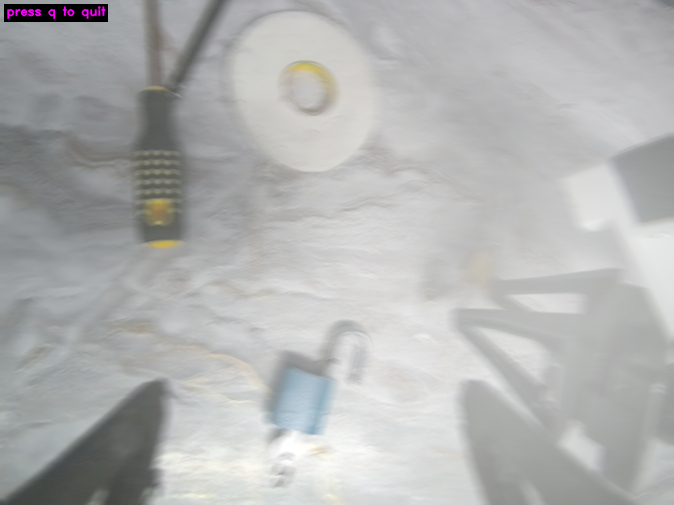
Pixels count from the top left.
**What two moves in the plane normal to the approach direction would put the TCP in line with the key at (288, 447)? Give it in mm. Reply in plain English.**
The move is 17 millimeters left and 125 millimeters down.

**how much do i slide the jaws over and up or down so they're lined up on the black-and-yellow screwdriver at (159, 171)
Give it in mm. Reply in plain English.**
Go 89 millimeters left and 35 millimeters up.

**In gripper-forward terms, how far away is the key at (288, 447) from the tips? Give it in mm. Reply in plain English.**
61 millimeters or so.

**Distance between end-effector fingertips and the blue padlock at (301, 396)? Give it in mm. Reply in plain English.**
I estimate 119 millimeters.

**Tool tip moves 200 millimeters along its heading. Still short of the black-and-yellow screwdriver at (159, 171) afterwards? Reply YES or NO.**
NO

